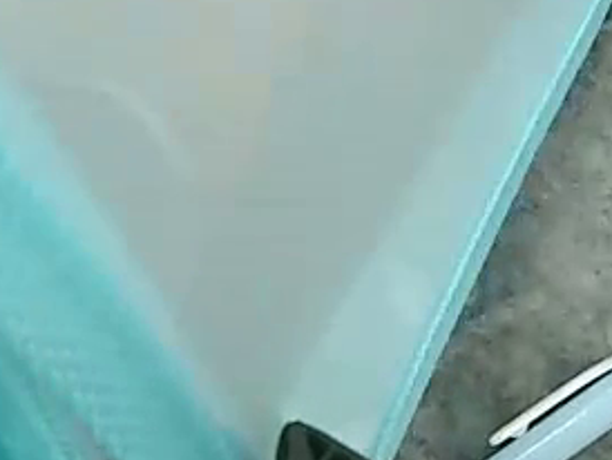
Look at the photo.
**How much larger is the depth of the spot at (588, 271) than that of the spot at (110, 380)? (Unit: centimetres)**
14.2

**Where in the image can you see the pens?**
(586, 389)

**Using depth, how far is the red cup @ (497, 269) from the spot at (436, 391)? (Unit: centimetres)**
red cup not visible

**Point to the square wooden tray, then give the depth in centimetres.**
not in this picture

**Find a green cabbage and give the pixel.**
not in the image

